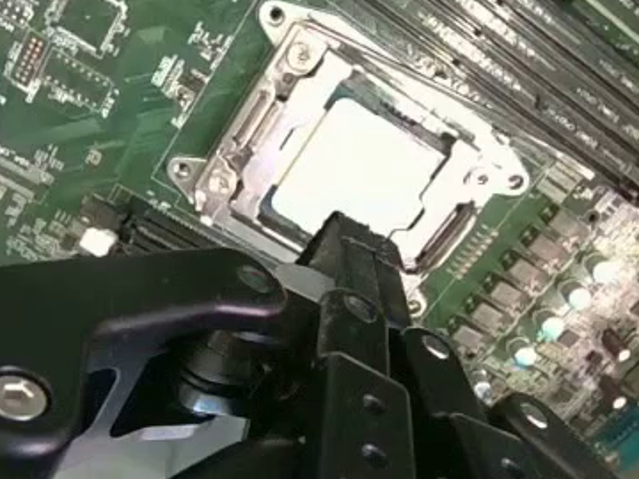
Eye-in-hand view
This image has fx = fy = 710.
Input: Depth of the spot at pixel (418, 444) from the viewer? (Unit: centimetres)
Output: 10.8
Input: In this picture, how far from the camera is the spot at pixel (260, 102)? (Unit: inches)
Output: 8.6
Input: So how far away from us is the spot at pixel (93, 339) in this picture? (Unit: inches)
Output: 3.3
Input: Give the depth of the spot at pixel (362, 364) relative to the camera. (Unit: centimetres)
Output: 10.7
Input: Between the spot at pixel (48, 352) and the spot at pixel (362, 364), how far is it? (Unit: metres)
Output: 0.048
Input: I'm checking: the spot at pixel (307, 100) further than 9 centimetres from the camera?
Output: Yes
